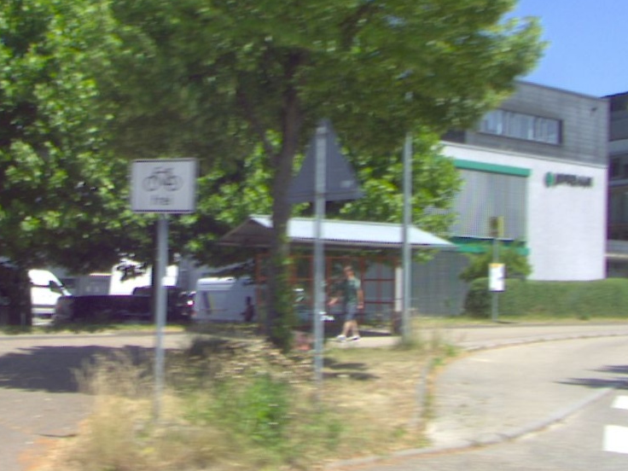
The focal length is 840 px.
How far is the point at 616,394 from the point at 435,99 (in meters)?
4.64

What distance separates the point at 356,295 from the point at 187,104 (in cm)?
1053

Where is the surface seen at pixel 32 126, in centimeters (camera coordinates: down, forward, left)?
(-244, 1843, 635)

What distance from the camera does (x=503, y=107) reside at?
1290 centimetres

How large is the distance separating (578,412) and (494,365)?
6.23m

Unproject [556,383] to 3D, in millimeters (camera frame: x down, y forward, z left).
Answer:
(2169, 13732, -3536)

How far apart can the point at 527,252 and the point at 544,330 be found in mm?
12331

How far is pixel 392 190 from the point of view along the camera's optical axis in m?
23.3

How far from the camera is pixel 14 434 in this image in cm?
752

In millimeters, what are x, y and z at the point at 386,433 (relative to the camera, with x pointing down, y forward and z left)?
(1687, 7653, -610)

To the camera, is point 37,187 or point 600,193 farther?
point 600,193

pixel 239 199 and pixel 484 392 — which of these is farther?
pixel 239 199

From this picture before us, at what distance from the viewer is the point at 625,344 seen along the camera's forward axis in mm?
24991

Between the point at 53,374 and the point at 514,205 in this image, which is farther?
the point at 514,205

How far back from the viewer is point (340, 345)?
18884 millimetres

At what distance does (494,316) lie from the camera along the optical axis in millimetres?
31851

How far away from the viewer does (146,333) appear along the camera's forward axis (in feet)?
65.2

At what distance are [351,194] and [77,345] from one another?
9626mm

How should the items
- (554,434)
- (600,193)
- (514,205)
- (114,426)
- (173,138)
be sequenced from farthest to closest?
(600,193) → (514,205) → (173,138) → (554,434) → (114,426)

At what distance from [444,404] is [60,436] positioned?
15.6ft

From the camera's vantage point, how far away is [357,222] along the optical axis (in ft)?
77.0

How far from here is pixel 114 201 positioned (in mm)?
18786

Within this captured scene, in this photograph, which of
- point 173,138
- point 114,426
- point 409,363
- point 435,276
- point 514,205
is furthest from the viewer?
point 514,205
